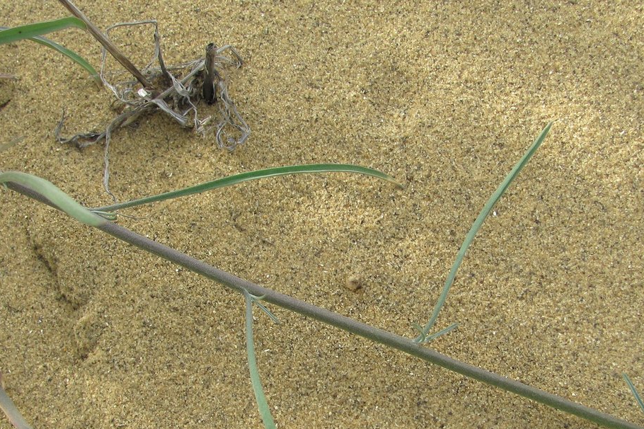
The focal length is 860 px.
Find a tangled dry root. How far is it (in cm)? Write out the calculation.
Position in the image: (169, 97)
Endpoints: (62, 117), (225, 86)
Size in the image = sqrt((225 - 62)^2 + (117 - 86)^2) = 166 px
True size: about 4.7 cm
Distance = focal length * true size / size in the image = 860 * 4.7 / 166 = 24.3 cm
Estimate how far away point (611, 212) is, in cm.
23.8
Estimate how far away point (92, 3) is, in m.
0.259
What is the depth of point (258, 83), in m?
0.251
